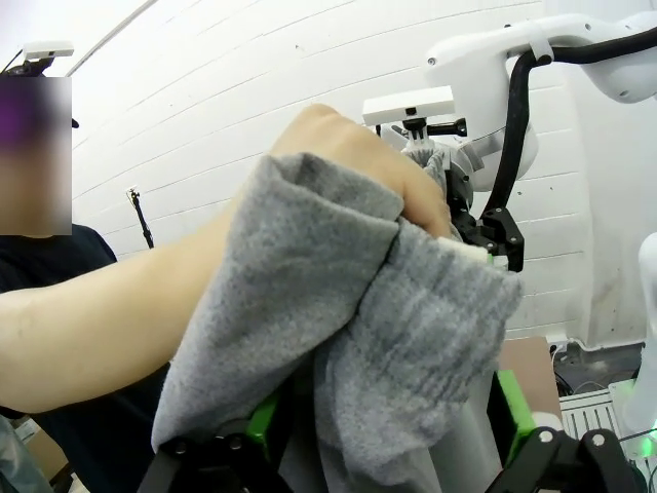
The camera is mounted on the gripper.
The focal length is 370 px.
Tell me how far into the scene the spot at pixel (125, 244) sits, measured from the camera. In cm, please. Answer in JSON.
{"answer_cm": 199.2}
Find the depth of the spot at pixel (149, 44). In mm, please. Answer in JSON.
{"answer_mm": 1404}
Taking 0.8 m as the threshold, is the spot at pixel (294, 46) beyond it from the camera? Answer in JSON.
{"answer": true}
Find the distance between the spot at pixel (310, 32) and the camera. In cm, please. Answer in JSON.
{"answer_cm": 119.2}
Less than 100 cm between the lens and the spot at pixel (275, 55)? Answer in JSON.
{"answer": false}
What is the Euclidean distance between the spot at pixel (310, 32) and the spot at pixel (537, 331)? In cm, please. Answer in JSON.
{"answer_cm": 157.4}
